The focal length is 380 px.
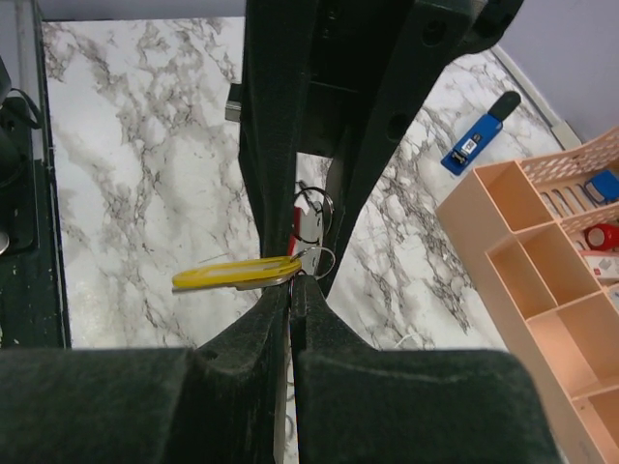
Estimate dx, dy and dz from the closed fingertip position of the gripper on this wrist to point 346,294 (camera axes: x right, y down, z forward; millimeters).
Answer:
(45, 46, 257)

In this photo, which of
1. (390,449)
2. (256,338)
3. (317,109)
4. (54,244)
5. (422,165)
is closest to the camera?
(390,449)

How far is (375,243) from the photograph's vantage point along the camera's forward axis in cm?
44.3

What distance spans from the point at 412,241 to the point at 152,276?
29.1cm

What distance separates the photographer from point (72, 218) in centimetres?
38.5

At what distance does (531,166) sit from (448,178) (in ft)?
0.327

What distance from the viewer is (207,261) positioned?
392 millimetres

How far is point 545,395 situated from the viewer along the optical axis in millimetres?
377

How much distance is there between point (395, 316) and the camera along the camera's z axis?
0.405 m

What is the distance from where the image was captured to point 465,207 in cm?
43.0

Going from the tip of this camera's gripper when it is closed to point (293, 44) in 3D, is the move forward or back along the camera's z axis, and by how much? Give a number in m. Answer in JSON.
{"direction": "back", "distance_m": 0.031}

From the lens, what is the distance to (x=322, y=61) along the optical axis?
142mm

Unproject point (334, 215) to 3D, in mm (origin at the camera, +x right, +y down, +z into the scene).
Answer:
(9, -8, 156)

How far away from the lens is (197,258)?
1.284ft

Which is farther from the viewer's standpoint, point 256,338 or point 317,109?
point 317,109

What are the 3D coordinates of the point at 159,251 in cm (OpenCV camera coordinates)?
(-15.5, 1.8, 38.7)

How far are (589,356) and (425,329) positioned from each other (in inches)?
6.75

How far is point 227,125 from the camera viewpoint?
48.1 centimetres

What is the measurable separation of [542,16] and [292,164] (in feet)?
2.330

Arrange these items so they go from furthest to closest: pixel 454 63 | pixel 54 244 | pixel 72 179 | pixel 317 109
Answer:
pixel 454 63 > pixel 72 179 > pixel 54 244 > pixel 317 109

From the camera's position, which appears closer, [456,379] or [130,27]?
[456,379]

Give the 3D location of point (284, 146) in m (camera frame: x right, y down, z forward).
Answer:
(-0.010, -0.032, 0.138)

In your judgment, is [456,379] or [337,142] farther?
[337,142]

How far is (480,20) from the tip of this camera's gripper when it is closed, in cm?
17.7

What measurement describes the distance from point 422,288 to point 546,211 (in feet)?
0.505

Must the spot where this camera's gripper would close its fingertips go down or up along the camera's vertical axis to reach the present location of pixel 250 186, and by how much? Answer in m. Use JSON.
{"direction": "up", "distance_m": 0.041}

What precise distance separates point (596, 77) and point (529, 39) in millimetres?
143
